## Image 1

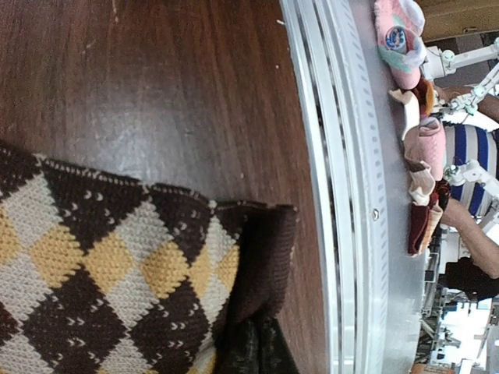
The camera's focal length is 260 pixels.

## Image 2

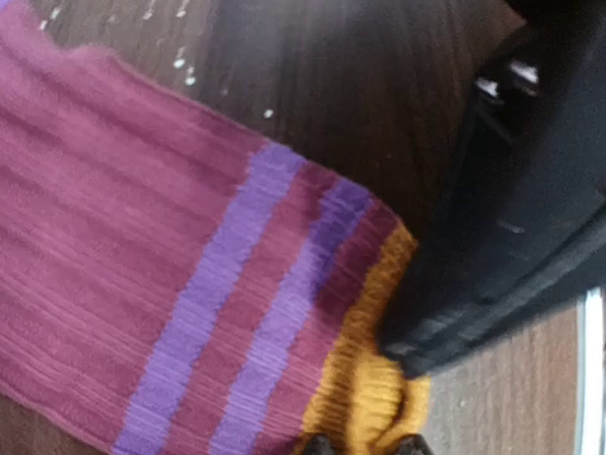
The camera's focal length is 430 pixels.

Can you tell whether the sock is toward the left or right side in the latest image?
Left

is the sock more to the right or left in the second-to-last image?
Right

